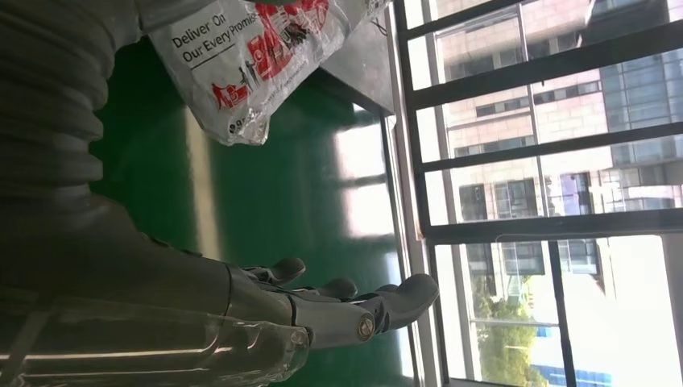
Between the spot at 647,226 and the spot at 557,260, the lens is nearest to the spot at 647,226.
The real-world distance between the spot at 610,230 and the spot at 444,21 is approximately 2.2 m.
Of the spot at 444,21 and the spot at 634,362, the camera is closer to the spot at 634,362.
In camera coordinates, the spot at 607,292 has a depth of 2.5 m.
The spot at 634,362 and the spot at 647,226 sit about 1.1 m from each other.
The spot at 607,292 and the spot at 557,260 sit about 0.4 m from each other.
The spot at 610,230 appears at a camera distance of 2.1 m.
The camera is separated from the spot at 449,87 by 2.9 m.
